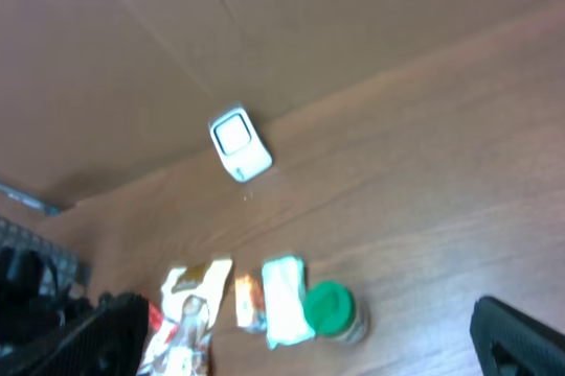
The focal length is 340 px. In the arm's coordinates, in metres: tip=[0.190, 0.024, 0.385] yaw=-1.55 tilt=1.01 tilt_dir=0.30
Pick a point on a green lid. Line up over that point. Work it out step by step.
Green lid: pixel (329, 299)
Going straight down, the gripper lands at: (443, 366)
Gap right in the picture: about -0.117 m
Gap up in the picture: about 0.074 m
Picture right, in the arm's axes = (cos(yaw), sin(yaw)) = (cos(-1.55), sin(-1.55)) = (0.021, -1.000)
Picture up, in the arm's axes = (-sin(yaw), cos(yaw)) = (1.000, 0.021)
Move = gap right * picture right + gap up * picture up = -0.117 * (0.021, -1.000) + 0.074 * (1.000, 0.021) = (0.072, 0.119) m
New position = tip + move = (0.190, 0.024) + (0.072, 0.119) = (0.262, 0.143) m
Length of the move = sqrt(0.072^2 + 0.119^2) = 0.139 m
Lined up already (within 0.02 m)? 0.139 >= 0.02, so no
